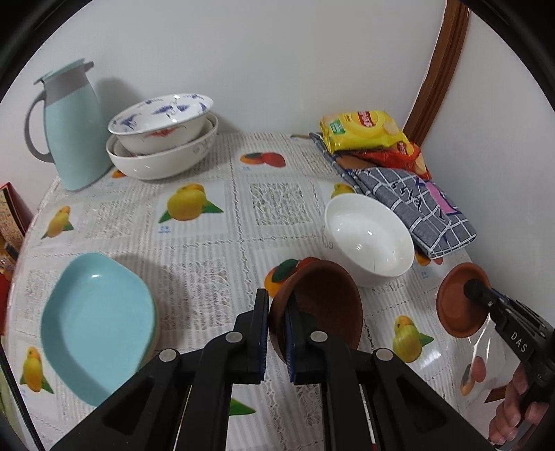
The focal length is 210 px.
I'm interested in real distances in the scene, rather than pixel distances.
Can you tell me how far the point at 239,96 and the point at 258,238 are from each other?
0.320 m

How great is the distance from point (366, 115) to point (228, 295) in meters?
0.435

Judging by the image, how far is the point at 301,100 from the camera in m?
0.405

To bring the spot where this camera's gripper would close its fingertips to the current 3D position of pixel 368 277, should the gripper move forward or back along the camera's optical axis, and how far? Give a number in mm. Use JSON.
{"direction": "forward", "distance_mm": 64}

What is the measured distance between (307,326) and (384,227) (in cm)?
22.2

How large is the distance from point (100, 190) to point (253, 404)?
37.9 centimetres

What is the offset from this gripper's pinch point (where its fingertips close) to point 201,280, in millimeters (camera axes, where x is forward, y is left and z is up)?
(84, 77, -7)

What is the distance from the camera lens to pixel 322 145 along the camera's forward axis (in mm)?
426

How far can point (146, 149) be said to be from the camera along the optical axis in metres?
0.239

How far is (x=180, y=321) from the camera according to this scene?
0.187m

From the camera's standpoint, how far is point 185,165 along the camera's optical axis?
0.277 metres

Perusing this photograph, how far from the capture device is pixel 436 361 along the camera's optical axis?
0.189m

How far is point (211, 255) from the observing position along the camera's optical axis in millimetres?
236

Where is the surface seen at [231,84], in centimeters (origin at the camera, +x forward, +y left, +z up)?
(33.9, 8.6, 31.6)

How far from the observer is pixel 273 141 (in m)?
0.415

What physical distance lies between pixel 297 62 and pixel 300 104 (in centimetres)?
10.6

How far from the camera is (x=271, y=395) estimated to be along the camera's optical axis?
15.9 cm

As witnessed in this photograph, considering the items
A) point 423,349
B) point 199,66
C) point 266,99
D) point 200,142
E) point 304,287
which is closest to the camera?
point 304,287

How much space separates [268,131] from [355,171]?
23.0 centimetres

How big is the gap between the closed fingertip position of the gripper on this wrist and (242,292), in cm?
9.4

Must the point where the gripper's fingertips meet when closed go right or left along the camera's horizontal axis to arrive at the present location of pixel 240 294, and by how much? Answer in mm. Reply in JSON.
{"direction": "left", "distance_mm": 34}

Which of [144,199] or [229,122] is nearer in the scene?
[144,199]

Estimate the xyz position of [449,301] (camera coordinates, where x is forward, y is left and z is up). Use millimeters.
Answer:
(137, -157, -53)

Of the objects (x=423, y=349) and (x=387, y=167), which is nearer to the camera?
(x=423, y=349)

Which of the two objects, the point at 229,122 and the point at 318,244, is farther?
the point at 229,122

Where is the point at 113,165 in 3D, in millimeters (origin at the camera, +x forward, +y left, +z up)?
(308, 310, 147)

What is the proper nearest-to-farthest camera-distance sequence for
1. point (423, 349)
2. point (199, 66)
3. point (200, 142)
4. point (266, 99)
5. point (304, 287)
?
1. point (304, 287)
2. point (423, 349)
3. point (200, 142)
4. point (199, 66)
5. point (266, 99)
